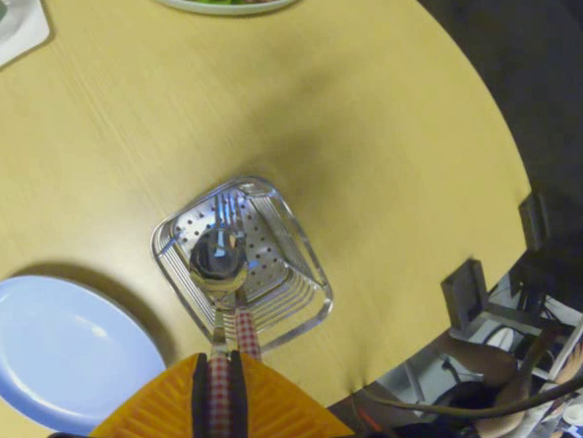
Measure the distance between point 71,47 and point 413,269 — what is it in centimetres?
42.8

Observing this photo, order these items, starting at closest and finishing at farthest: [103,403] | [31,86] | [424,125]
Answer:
1. [31,86]
2. [103,403]
3. [424,125]

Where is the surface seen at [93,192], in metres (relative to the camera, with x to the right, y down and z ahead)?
(-0.162, -0.028, 0.231)

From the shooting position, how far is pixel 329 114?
0.287 m

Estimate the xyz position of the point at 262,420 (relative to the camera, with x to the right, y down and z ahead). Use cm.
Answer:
(-0.5, 7.2, 8.2)

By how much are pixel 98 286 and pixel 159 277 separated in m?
0.056

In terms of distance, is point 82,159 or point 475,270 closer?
point 82,159

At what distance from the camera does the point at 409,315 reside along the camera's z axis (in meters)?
0.324

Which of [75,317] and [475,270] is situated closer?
[75,317]

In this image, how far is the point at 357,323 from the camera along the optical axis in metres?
0.304

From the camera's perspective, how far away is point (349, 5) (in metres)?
0.295

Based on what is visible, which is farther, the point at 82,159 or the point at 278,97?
the point at 278,97

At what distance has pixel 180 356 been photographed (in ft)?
0.836

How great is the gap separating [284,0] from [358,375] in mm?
445

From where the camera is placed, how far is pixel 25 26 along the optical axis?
0.599 ft

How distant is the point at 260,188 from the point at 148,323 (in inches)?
6.47

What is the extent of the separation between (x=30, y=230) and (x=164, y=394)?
225mm

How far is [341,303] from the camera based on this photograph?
0.976ft

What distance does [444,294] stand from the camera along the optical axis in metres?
0.337

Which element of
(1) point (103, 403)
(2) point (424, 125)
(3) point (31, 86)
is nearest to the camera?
(3) point (31, 86)

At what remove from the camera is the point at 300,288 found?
0.919 feet

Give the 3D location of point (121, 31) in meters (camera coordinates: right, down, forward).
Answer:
(-0.148, -0.211, 0.227)
